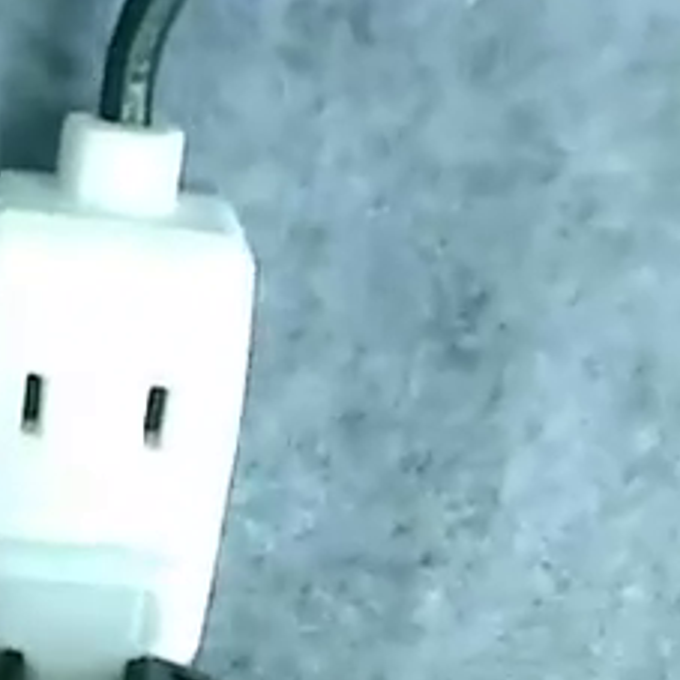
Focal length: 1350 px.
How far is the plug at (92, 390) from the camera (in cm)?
12.3
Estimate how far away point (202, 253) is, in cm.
12.3
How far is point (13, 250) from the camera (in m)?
0.121
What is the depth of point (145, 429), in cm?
12.2
